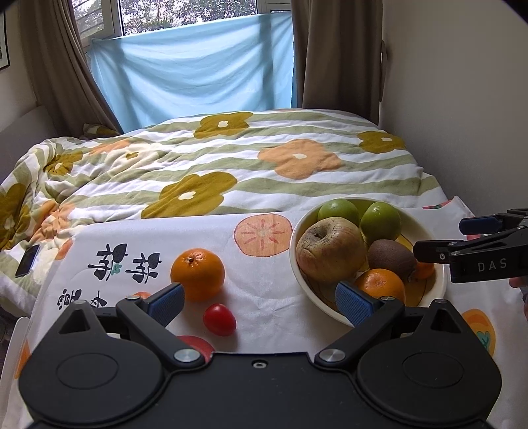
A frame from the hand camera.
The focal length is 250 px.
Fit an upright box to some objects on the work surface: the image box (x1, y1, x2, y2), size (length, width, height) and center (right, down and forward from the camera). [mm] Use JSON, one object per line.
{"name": "red cherry tomato", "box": [203, 304, 237, 336], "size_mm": [31, 26, 24], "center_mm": [-44, 110, 230]}

